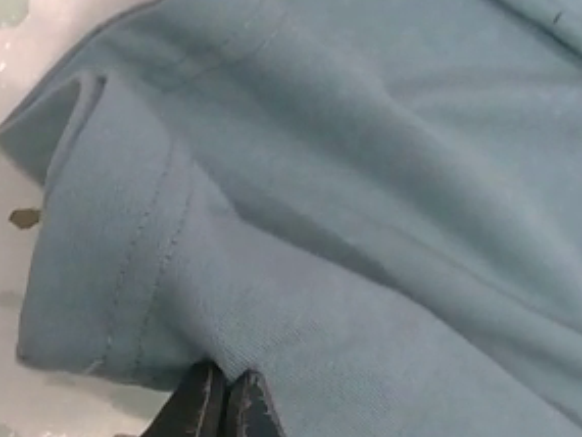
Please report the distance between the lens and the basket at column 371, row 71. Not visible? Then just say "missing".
missing
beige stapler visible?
no
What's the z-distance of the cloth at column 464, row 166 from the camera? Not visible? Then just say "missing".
226 mm
